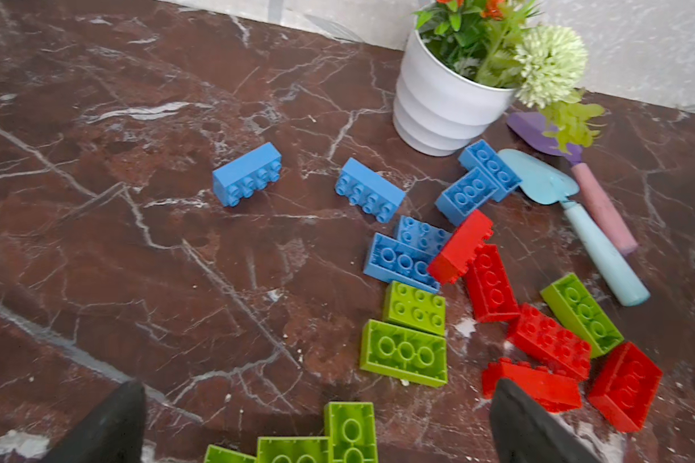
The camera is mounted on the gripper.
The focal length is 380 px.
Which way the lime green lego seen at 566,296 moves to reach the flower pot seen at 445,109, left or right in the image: left.
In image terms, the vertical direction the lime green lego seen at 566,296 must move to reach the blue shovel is up.
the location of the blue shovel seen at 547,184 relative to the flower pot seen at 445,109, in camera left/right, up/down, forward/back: 0.129 m to the right, 0.070 m down and 0.046 m forward
